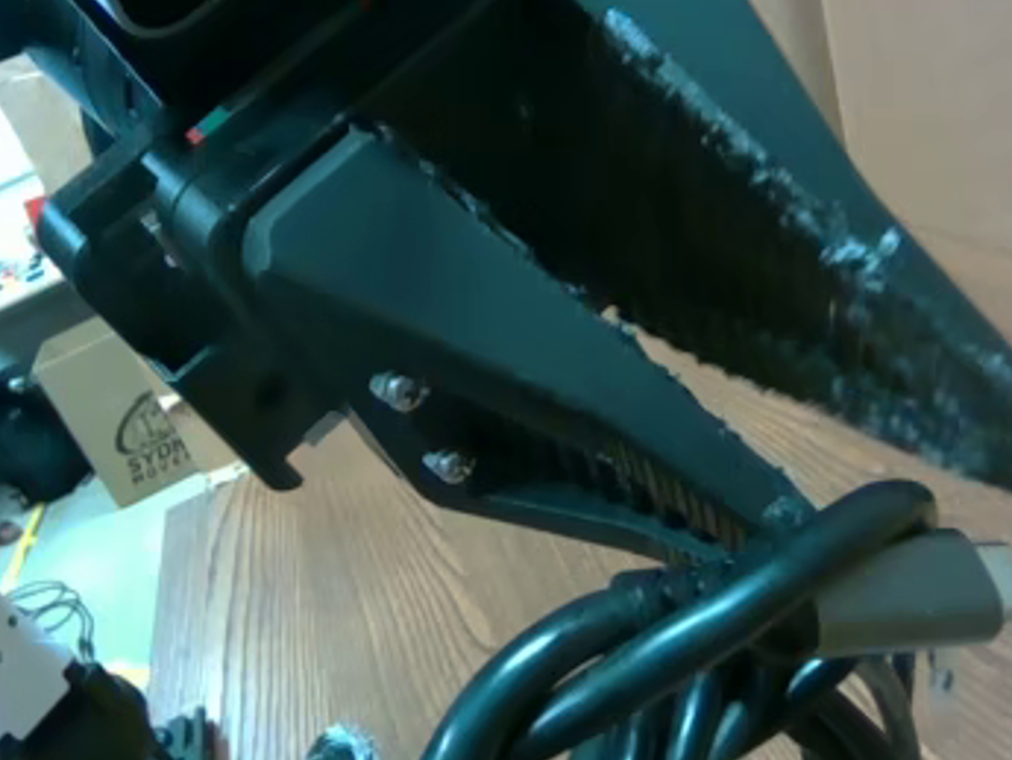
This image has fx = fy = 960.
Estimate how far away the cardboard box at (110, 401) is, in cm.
347.3
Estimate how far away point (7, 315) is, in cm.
370.2
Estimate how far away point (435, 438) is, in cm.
13.6
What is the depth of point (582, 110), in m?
0.127
